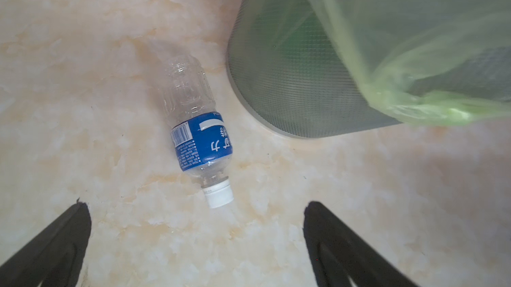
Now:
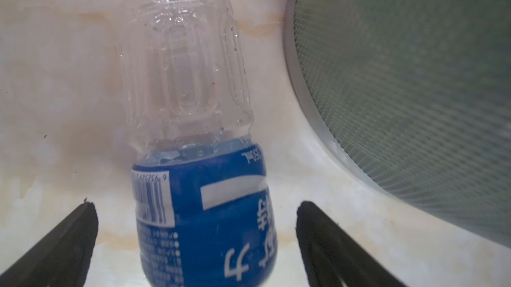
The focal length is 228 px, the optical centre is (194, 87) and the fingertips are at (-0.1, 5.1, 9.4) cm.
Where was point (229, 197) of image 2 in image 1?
[209, 125]
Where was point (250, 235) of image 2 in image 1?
[219, 137]
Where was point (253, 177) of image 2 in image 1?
[217, 119]
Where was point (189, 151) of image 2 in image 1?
[192, 114]
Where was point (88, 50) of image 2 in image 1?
[136, 92]
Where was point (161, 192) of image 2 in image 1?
[186, 129]
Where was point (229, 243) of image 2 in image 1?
[212, 140]
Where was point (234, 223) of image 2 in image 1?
[212, 133]
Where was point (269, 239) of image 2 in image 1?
[227, 141]
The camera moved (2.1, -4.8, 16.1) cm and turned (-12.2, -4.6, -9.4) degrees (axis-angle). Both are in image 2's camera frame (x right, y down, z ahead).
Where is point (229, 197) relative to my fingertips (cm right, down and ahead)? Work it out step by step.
Match in image 1: (209, 125)
Lens distortion: small
Without the rotation = (209, 125) rotated by (12.2, 4.6, 9.4) degrees = (225, 80)
Shift in y = 80 - 197 = -117 px
Pixels from centre = 80 - 87 = -7 px
Depth = (focal length * move down - pixels from centre * move ahead) / shift = (228 * (-4.8) - (-7) * 16.1) / (-117) = (-1094.4 - (-112.7)) / (-117) = -981.7 / (-117) = 8.4 cm
Right of the camera ~ 1.3 cm
Down from the camera ~ 3.8 cm
Offset = (right, down, depth) - fingertips = (1.3, 3.8, 8.4) - (-0.1, 5.1, 9.4) = (1.4, -1.3, -1.0) cm
Between the fingers? maybe
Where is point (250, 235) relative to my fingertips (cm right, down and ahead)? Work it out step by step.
Match in image 1: (219, 137)
Lens distortion: small
Without the rotation = (219, 137) rotated by (12.2, 4.6, 9.4) degrees = (232, 93)
Shift in y = 93 - 235 = -142 px
Pixels from centre = 93 - 87 = 6 px
Depth = (focal length * move down - pixels from centre * move ahead) / shift = (228 * (-4.8) - 6 * 16.1) / (-142) = (-1094.4 - 96.6) / (-142) = -1191 / (-142) = 8.4 cm
Right of the camera ~ 2.1 cm
Down from the camera ~ 5.1 cm
Offset = (right, down, depth) - fingertips = (2.1, 5.1, 8.4) - (-0.1, 5.1, 9.4) = (2.2, 0.0, -1.0) cm
Between the fingers? maybe
